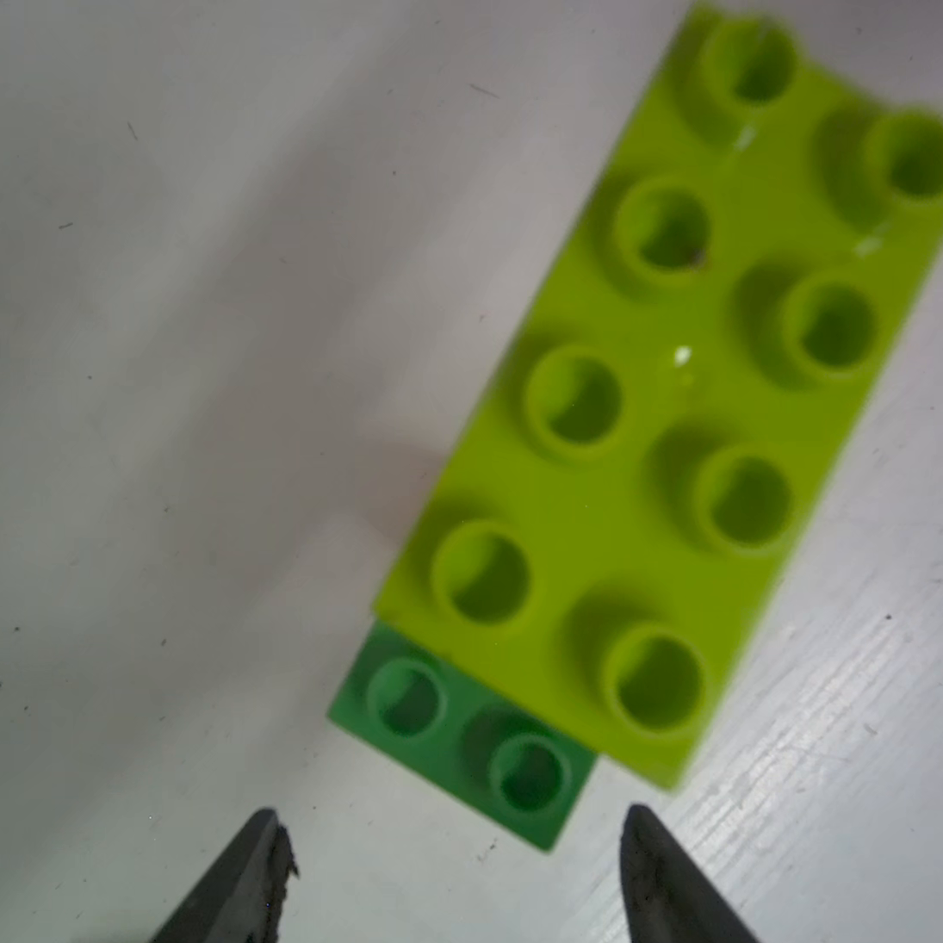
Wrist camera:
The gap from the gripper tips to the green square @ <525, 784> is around 31 mm.
